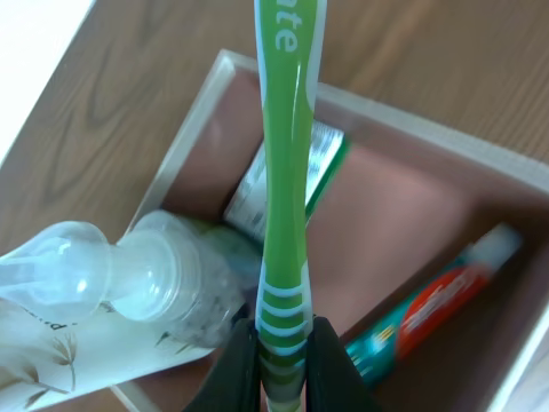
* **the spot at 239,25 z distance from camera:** 32.4 cm
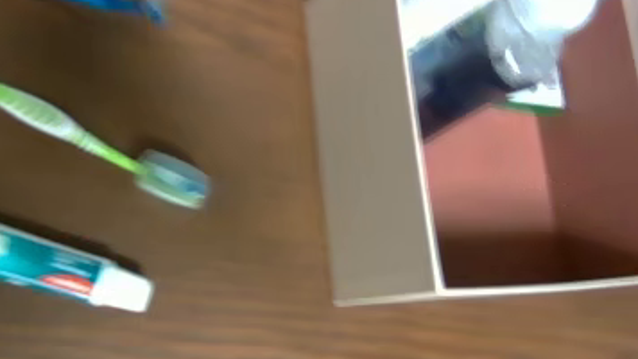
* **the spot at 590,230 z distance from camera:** 39.9 cm
